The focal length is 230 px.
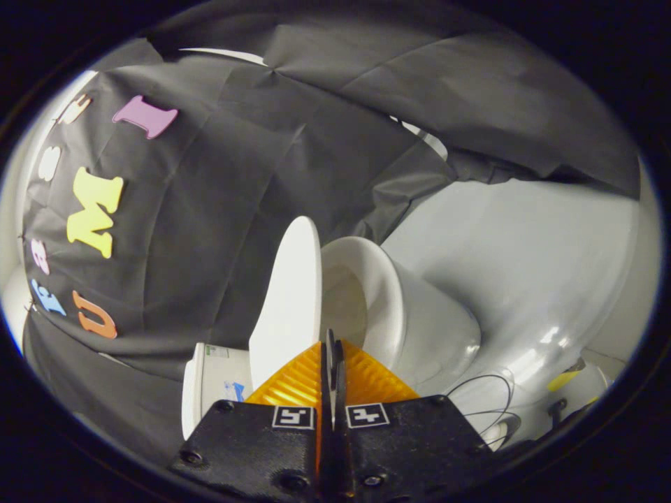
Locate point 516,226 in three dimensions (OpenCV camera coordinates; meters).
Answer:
(0.495, -0.080, 0.462)

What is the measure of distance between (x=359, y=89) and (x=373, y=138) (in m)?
0.298

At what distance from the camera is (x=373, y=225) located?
1131 millimetres

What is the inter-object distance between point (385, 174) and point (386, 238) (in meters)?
0.380

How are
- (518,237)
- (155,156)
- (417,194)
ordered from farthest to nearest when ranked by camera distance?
(417,194)
(155,156)
(518,237)

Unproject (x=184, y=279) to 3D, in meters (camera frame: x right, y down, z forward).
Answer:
(-0.694, 0.144, 0.863)

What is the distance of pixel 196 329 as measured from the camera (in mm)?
978

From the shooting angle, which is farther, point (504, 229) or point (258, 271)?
point (258, 271)

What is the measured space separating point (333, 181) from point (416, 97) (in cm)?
58.6

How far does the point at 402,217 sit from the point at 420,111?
24.89 inches

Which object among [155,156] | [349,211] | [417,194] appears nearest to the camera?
[155,156]

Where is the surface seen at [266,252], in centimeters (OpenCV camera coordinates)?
(-31.9, 0.5, 101.5)

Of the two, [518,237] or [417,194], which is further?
[417,194]

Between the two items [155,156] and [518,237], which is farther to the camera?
[155,156]

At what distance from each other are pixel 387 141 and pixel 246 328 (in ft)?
4.207

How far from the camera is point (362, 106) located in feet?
2.261

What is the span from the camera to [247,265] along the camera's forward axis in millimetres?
993

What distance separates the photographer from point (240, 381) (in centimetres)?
45.2

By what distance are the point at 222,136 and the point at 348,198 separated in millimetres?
661

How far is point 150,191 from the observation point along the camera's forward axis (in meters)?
0.649

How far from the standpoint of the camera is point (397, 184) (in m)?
0.955

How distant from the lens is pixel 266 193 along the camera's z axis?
0.912 meters

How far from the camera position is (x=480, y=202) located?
638 mm
